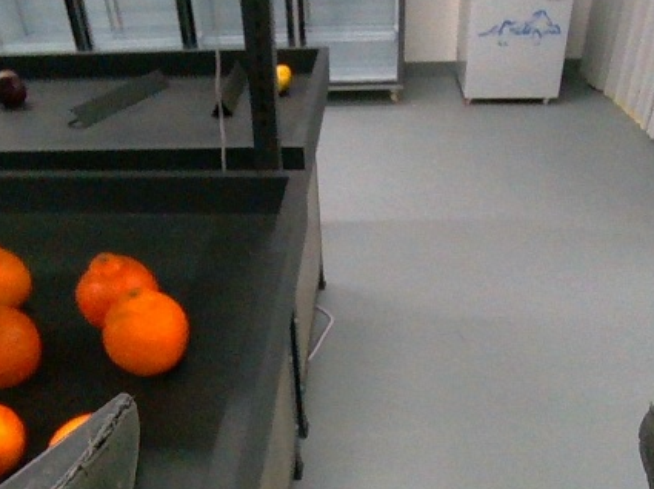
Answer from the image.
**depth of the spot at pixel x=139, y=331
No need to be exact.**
0.68 m

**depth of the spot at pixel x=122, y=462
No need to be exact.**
0.09 m

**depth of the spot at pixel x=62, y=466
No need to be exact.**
0.08 m

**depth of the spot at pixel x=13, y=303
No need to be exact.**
0.76 m

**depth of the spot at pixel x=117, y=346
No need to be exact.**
0.67 m

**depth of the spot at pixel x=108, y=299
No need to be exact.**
0.73 m

